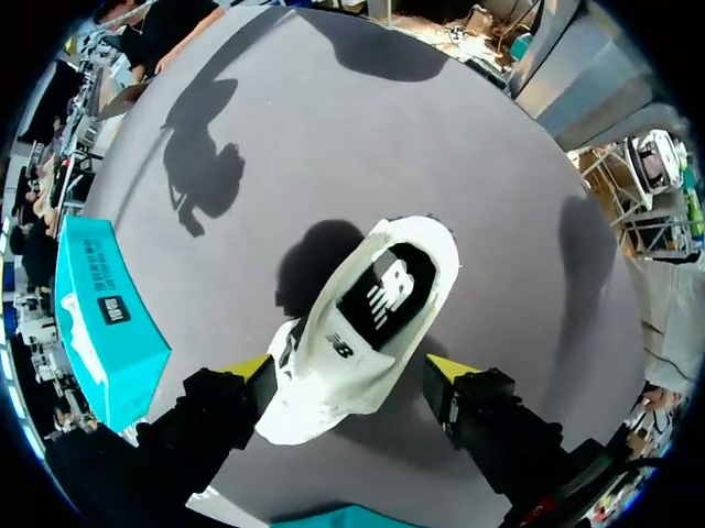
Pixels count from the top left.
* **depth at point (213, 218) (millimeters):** 264
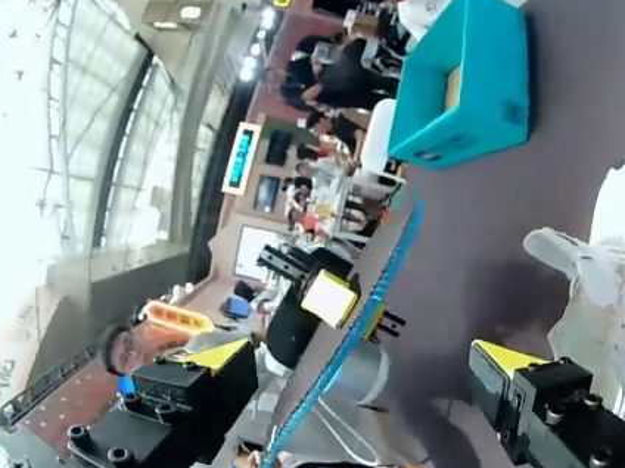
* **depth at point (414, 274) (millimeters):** 765
